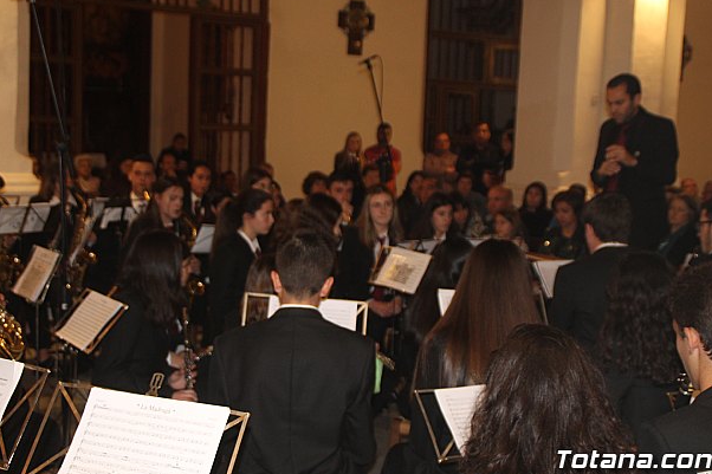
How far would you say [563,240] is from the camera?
7.64 meters

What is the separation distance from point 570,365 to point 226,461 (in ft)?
4.99

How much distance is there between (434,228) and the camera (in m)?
7.37

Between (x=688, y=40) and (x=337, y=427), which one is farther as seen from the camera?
(x=688, y=40)

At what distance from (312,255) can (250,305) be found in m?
1.15

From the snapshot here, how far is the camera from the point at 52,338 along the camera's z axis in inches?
282

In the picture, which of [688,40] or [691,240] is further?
[688,40]

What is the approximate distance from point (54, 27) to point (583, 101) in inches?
225

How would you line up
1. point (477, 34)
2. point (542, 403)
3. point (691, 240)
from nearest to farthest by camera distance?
point (542, 403)
point (691, 240)
point (477, 34)

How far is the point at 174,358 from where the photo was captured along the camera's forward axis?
4.69 meters

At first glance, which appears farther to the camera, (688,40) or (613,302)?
(688,40)

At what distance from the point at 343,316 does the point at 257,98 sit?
8.56 m

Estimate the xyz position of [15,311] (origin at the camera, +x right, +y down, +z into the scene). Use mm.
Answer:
(-2176, 477, 6575)

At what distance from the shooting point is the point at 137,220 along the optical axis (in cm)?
704

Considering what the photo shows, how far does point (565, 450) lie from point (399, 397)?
358cm

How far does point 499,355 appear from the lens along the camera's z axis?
2229 mm

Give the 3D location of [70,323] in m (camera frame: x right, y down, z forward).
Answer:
(-1.30, 0.39, 4.68)

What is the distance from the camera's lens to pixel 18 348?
157 inches

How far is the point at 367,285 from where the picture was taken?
6724 millimetres

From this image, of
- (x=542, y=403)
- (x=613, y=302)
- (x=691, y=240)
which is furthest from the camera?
(x=691, y=240)

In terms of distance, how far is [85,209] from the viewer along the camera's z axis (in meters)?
7.13

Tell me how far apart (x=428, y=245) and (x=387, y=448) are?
5.22 feet

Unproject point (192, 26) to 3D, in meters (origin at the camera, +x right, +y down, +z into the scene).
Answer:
(-1.94, -2.49, 12.16)
